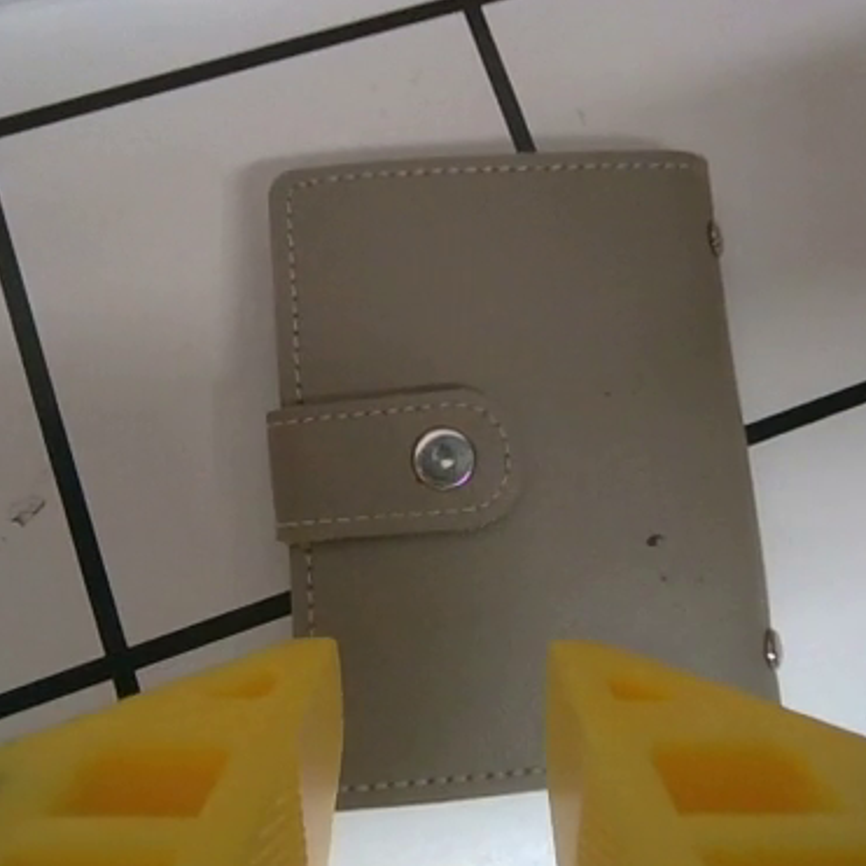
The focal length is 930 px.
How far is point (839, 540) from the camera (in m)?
0.172
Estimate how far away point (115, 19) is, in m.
0.178
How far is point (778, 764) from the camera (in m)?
0.070
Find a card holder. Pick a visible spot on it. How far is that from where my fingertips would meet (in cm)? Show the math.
Where the fingertips would meet: pixel (443, 682), depth ≈ 9.4 cm
Card holder: pixel (517, 388), depth ≈ 16.3 cm
Ahead = object depth - fingertip depth = 16.3 - 9.4 = 6.9 cm
Right of the fingertips ≈ 1.4 cm
Down from the fingertips ≈ -2.7 cm
Straight-line distance = √(ahead² + right² + down²) = √(6.9² + 1.4² + (-2.7)²) = 7.5 cm
